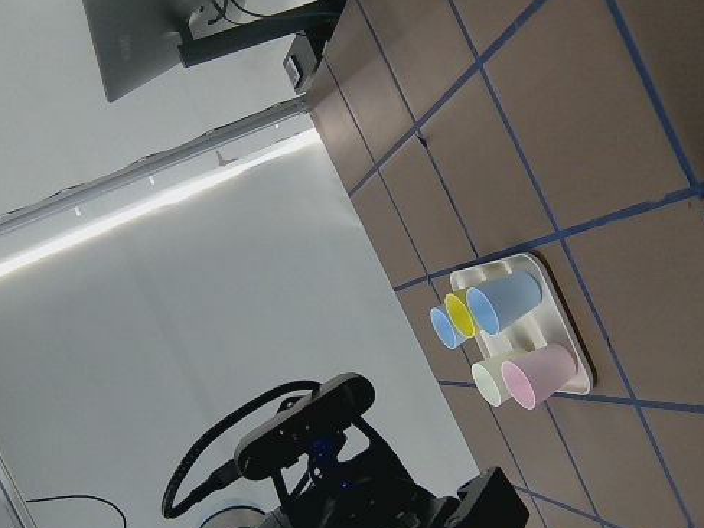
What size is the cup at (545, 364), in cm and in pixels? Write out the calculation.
Actual span ~ 9.9 cm
Edge pixels: (510, 391), (566, 349)
Span in the image = sqrt((566 - 510)**2 + (391 - 349)**2) = 70 px
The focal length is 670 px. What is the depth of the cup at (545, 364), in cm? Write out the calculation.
Distance from the camera = focal length * actual span / span in the image = 670 * 9.9 / 70 = 94.8 cm
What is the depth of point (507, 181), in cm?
90.1
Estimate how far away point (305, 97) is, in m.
1.48
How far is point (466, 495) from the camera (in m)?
0.32
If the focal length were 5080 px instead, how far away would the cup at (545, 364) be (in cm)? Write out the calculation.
Distance from the camera = focal length * actual span / span in the image = 5080 * 9.9 / 70 = 718.5 cm
